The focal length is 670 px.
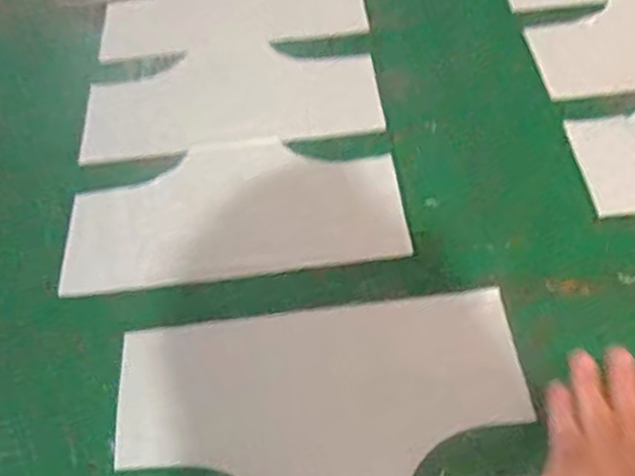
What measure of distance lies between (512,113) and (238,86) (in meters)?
0.311

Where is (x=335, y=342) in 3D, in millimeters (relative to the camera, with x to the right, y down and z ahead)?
(15, 87, 556)

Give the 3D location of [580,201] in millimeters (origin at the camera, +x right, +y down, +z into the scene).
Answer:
(253, -35, 642)

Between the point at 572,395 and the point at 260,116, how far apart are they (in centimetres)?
42.9

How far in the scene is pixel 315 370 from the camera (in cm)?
54.3

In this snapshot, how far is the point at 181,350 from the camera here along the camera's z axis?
0.536 metres

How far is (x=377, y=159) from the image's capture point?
679 mm

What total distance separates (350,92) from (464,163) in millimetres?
159

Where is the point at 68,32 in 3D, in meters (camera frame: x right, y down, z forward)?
(-0.324, -0.269, 0.873)

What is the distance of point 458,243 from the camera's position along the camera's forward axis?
2.029ft

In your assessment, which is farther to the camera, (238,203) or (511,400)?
(238,203)

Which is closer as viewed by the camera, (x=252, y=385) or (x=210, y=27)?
(x=252, y=385)

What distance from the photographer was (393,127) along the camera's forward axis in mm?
713

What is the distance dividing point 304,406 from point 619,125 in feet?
1.412

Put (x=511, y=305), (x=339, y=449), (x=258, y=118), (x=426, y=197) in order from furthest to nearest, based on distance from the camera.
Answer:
(x=258, y=118), (x=426, y=197), (x=511, y=305), (x=339, y=449)

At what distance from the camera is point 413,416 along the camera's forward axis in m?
0.530

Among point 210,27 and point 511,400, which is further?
point 210,27

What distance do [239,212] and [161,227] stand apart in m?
0.078

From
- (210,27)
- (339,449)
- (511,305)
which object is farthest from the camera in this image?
(210,27)

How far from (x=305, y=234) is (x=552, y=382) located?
25.5 centimetres

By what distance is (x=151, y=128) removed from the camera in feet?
2.422

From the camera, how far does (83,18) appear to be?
888mm

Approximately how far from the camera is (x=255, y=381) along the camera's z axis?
21.02 inches
